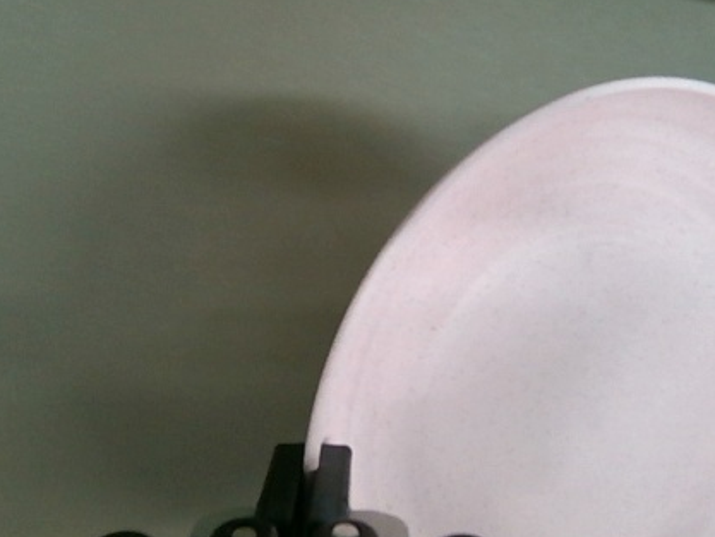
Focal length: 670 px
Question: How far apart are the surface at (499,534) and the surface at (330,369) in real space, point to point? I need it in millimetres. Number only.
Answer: 87

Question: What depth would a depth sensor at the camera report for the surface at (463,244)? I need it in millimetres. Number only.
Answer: 170

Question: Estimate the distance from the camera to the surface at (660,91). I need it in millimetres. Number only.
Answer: 155

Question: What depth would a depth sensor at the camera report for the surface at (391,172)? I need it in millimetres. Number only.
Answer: 309

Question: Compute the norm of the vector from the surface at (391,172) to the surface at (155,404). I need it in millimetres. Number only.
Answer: 152

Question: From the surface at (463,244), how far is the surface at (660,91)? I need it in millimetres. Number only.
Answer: 58

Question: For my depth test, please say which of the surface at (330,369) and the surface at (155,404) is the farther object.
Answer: surface at (155,404)

